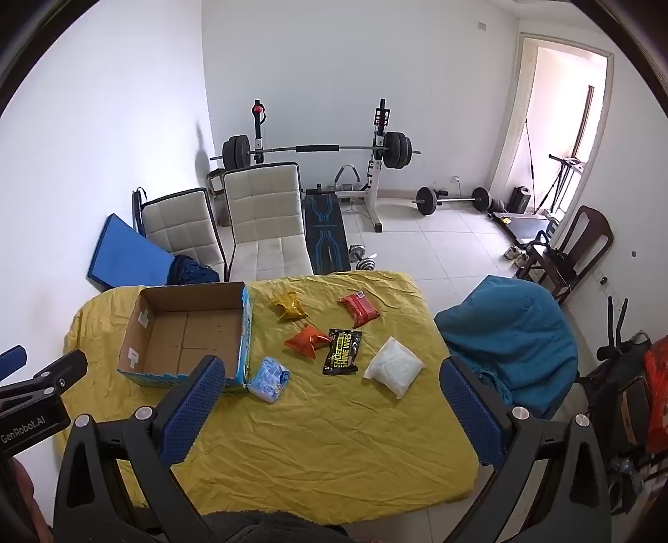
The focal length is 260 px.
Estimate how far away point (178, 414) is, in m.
0.074
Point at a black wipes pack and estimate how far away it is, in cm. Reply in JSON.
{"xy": [342, 351], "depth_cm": 61.3}
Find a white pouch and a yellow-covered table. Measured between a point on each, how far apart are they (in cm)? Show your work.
White pouch: at (395, 368), depth: about 53.7 cm
Yellow-covered table: at (334, 439), depth: about 48.0 cm
Gap across the image: about 19.8 cm
Depth gap = 53.7 - 48.0 = 5.7 cm
Distance = sqrt(gap across the image^2 + depth gap^2) = sqrt(19.8^2 + 5.7^2) = 20.6 cm
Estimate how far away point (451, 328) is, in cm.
74.7
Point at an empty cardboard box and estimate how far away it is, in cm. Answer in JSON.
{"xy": [134, 330], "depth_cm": 53.3}
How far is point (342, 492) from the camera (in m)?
0.399
